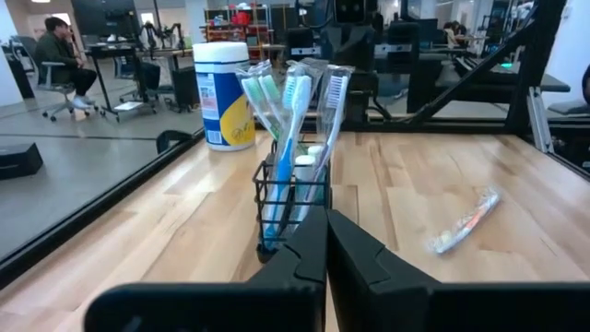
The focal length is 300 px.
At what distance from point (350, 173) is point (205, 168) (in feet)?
0.970

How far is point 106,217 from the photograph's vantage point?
0.461 m

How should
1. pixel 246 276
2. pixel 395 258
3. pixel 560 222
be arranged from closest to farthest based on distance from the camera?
pixel 395 258
pixel 246 276
pixel 560 222

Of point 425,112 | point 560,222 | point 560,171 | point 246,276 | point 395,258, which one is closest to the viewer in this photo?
point 395,258

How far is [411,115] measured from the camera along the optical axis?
2.585 ft

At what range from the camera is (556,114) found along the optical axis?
31.99 inches

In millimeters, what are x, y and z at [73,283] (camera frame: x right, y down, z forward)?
(-260, 132, 342)

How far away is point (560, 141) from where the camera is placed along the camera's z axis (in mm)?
770

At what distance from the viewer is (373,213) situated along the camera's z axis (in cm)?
45.5

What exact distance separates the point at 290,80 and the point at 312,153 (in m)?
0.088

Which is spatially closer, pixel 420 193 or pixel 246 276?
pixel 246 276

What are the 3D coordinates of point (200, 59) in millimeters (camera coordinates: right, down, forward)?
(-201, -228, 614)

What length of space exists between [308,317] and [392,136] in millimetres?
776

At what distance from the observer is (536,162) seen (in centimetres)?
60.1

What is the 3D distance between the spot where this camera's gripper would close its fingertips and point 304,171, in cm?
22.0

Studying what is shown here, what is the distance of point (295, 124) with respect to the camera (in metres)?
0.291

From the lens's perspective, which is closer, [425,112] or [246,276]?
[246,276]

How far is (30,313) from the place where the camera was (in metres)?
0.309

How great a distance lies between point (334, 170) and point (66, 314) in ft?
1.471

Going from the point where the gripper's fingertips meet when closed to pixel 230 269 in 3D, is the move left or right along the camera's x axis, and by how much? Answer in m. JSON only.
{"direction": "left", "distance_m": 0.091}

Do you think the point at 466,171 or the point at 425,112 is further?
the point at 425,112

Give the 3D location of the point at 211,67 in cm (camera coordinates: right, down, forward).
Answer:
(-17.7, -20.9, 61.0)

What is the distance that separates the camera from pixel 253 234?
0.414m

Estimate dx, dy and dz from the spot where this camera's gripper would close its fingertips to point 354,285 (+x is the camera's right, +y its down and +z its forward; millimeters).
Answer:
(3, 8, -41)

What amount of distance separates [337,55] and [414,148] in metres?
0.368

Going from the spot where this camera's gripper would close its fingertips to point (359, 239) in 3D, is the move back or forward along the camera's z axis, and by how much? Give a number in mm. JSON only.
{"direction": "back", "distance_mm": 30}

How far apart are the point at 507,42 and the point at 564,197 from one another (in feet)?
1.278
